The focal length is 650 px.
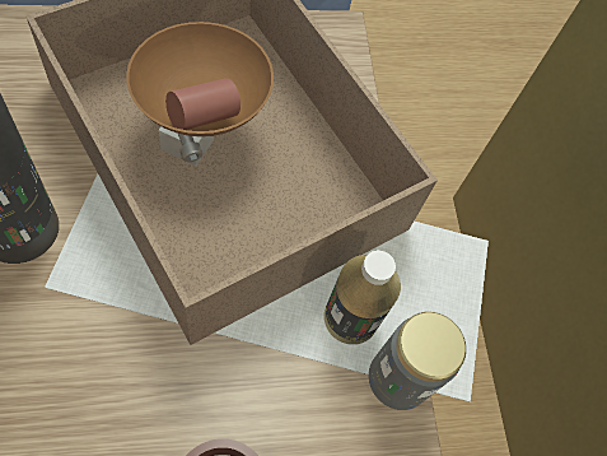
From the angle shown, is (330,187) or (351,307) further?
(330,187)

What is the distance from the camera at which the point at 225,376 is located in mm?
702

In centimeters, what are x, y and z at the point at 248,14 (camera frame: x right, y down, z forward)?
(-7.9, -30.6, 93.3)

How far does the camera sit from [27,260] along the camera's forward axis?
73.2cm

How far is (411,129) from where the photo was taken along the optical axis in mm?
1638

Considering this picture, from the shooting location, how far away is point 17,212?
649 mm

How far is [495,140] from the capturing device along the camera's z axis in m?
1.319

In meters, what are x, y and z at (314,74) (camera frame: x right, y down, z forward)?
(0.015, -0.197, 0.835)

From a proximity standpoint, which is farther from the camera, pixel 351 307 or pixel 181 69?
pixel 181 69

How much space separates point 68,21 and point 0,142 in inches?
10.42

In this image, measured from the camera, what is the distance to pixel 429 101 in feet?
5.531

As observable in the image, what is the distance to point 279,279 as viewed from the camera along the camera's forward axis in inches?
27.14

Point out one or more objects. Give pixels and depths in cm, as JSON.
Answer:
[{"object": "cylinder", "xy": [202, 103], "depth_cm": 70.4}, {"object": "bowl", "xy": [195, 65], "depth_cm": 79.8}]

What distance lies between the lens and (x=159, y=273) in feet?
2.199

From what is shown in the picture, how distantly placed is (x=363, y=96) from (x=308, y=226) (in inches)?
6.59

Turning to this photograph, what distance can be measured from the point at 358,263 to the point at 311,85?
0.313m

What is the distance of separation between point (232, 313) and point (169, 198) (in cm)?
17.7
